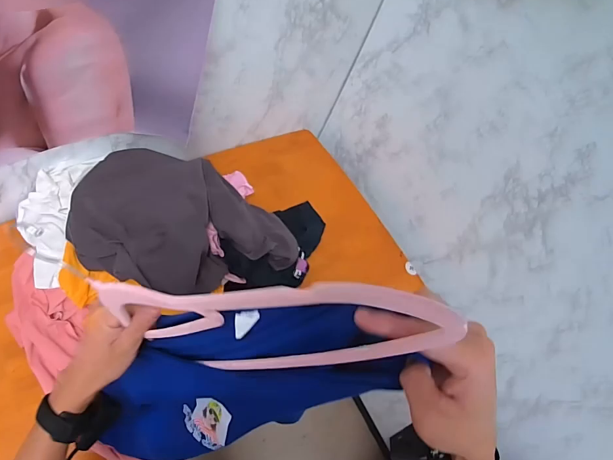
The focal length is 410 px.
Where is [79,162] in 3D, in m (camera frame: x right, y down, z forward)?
(-0.455, -0.146, 0.721)

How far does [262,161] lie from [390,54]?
0.453 metres

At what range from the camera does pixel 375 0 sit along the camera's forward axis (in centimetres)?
88.3

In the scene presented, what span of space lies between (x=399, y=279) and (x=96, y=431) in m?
0.808

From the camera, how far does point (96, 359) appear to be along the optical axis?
0.310 meters

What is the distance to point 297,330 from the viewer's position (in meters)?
0.245

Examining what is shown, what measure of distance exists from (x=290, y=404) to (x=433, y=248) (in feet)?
2.680

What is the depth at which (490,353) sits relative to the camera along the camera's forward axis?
0.203m

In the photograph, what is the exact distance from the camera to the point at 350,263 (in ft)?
3.183

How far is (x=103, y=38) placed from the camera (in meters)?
0.551

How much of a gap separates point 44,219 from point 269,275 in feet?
1.516

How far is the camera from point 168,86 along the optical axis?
68.0 cm

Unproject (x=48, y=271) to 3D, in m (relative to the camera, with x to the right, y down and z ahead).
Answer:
(-0.466, 0.075, 0.625)

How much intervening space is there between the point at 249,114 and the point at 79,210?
0.496 m

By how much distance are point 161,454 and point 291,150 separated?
35.52 inches

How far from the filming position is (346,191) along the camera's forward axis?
1.134 metres

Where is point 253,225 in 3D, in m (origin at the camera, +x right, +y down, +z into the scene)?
(-0.107, -0.008, 0.809)

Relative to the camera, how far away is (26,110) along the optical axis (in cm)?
54.3
